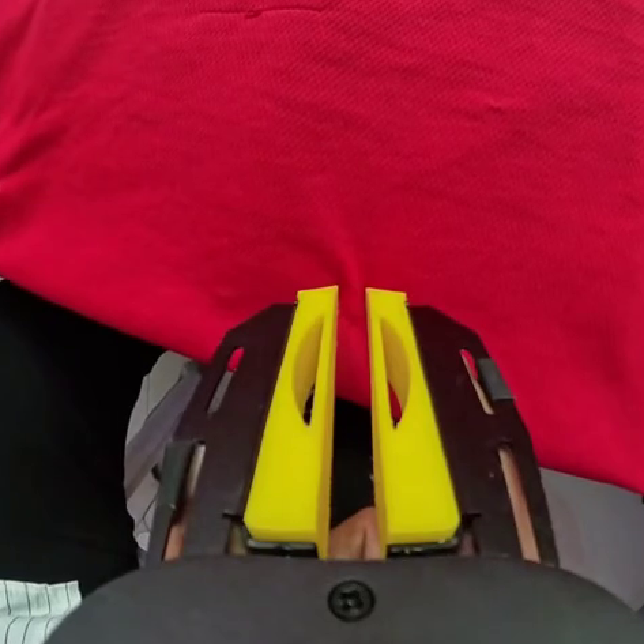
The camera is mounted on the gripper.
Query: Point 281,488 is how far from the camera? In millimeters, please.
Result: 67
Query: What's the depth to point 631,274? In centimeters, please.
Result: 13.8
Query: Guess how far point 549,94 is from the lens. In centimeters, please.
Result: 13.2
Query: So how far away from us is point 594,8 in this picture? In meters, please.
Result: 0.114
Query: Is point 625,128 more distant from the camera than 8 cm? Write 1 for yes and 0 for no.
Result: 1
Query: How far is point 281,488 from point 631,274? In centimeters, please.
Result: 17.5
